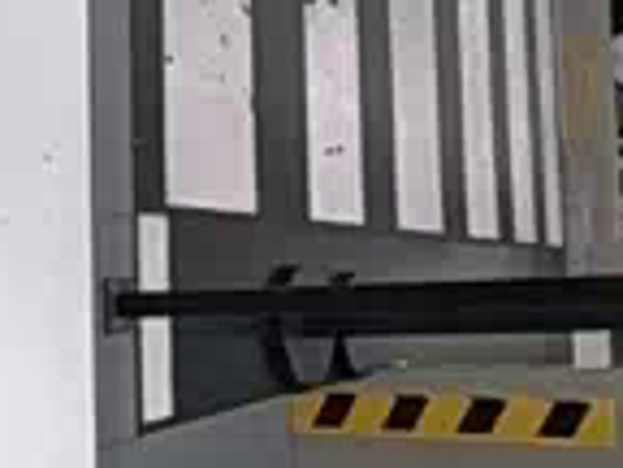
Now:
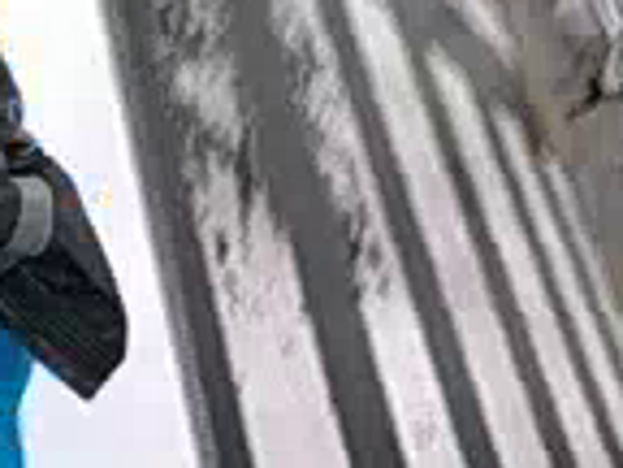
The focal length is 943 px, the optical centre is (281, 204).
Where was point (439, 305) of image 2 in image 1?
[381, 32]
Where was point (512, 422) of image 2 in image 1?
[418, 155]
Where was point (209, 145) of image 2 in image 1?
out of view
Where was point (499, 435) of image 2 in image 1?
[402, 164]
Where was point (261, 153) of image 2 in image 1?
out of view
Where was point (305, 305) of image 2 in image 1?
[249, 1]
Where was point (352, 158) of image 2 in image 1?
out of view
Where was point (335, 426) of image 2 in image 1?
[251, 121]
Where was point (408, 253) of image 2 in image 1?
out of view
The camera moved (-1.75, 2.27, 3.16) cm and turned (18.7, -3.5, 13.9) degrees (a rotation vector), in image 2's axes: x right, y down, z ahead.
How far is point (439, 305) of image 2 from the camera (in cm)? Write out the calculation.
Match in image 1: (381, 32)
Lens distortion: small
With the camera's turn undone = (381, 32) rotated by (-18.7, 3.5, -13.9) degrees = (431, 313)
Disparity in x = 431 - 439 = -8 px, too small to triangulate
Depth by eye ≈ 325.1 cm
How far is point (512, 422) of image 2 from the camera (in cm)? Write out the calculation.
Match in image 1: (418, 155)
Lens distortion: small
With the camera's turn undone = (418, 155) rotated by (-18.7, 3.5, -13.9) degrees = (505, 427)
Disparity in x = 505 - 512 = -7 px, too small to triangulate
Depth by eye ≈ 337.2 cm
